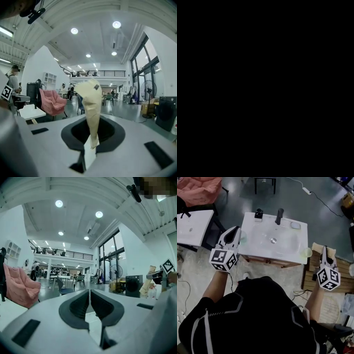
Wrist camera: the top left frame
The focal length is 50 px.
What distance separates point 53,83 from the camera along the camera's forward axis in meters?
3.381

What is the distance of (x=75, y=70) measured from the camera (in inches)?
371.94

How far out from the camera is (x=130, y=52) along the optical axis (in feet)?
10.323

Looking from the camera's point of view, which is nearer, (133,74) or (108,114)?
(108,114)

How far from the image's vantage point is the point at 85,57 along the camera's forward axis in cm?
637.6

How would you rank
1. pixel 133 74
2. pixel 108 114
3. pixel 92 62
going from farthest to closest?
1. pixel 92 62
2. pixel 133 74
3. pixel 108 114

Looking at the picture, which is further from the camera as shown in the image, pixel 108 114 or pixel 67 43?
pixel 67 43

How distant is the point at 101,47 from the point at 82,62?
3497 millimetres

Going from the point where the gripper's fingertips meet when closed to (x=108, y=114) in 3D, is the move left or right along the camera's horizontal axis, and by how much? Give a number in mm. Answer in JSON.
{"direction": "right", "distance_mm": 779}

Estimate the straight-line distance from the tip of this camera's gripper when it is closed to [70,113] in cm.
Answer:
208.7

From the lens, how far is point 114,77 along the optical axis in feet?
17.209

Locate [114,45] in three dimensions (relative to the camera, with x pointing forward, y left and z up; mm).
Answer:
(2989, -1880, 3323)

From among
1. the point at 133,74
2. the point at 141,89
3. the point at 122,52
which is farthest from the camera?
the point at 122,52

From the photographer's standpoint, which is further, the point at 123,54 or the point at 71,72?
the point at 71,72

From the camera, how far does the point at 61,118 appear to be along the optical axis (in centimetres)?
142.5

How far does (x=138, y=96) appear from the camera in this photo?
2.834 metres

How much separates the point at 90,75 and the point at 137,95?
569.0 cm

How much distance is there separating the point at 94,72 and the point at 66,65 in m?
5.224

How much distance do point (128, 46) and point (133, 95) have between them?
13.096 feet

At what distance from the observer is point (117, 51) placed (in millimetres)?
4235

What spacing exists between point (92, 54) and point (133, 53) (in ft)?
15.018

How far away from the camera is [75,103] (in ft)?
11.010

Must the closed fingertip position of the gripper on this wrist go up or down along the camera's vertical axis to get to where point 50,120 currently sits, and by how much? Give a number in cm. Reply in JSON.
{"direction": "down", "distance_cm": 85.7}

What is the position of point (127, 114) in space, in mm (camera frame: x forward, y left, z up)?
(1706, -1585, -1085)

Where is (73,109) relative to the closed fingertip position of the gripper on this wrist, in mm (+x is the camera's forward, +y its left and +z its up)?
(2170, 705, -915)

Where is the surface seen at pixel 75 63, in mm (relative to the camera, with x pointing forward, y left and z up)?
(7706, 2092, 3859)

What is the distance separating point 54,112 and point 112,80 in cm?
571.7
